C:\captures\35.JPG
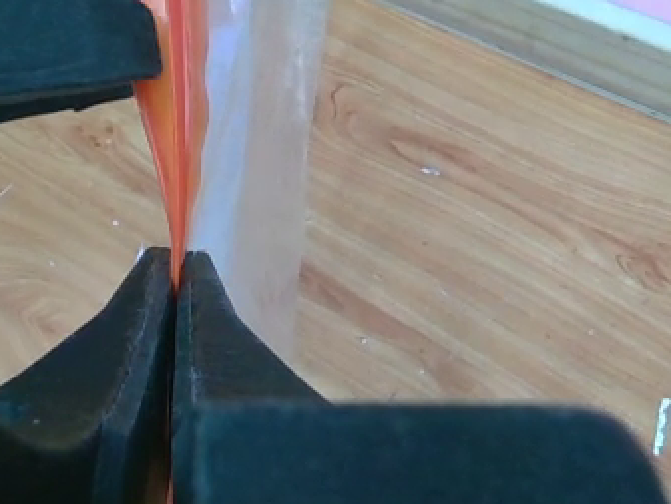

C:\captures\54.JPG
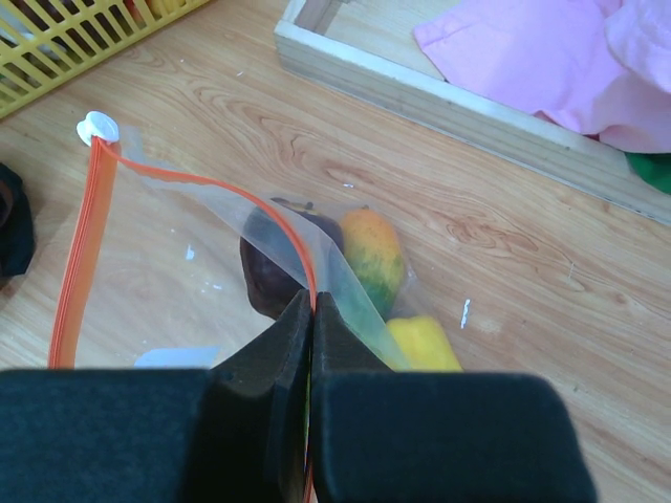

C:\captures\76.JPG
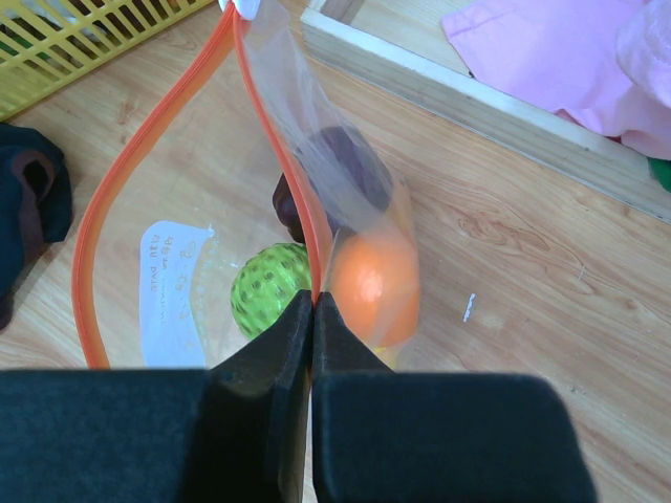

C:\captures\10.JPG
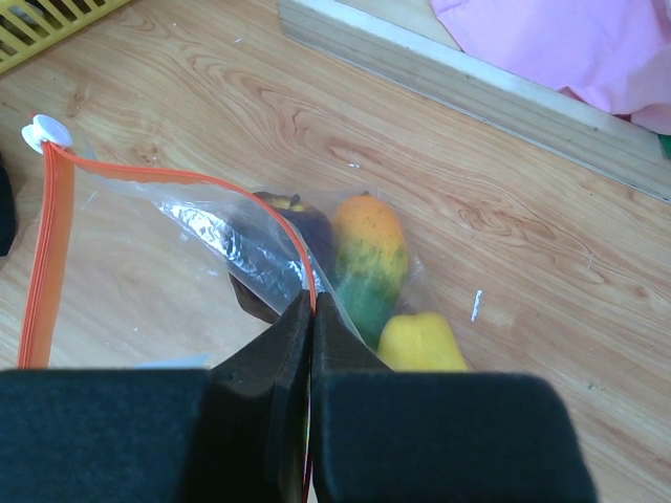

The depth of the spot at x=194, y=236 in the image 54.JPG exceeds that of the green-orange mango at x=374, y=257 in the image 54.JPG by 8 centimetres.
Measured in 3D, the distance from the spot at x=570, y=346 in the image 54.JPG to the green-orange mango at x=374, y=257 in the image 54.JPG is 19 centimetres.
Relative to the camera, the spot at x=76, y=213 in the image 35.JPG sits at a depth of 41 centimetres.
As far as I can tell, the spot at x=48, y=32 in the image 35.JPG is 12 centimetres from the camera.
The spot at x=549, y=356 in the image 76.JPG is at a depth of 35 centimetres.
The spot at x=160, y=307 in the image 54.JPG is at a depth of 37 centimetres.
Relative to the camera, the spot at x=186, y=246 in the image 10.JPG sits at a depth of 35 centimetres.
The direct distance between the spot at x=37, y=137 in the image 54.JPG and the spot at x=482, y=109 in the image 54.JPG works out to 43 centimetres.
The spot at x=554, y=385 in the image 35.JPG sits 38 centimetres from the camera.
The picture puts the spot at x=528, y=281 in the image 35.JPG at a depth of 40 centimetres.
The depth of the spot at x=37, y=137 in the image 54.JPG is 41 centimetres.
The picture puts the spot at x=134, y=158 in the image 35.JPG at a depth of 42 centimetres.
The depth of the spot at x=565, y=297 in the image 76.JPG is 35 centimetres.
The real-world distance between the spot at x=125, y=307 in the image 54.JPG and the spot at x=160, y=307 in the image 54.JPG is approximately 3 centimetres.
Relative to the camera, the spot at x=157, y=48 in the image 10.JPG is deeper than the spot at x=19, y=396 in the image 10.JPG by 35 centimetres.
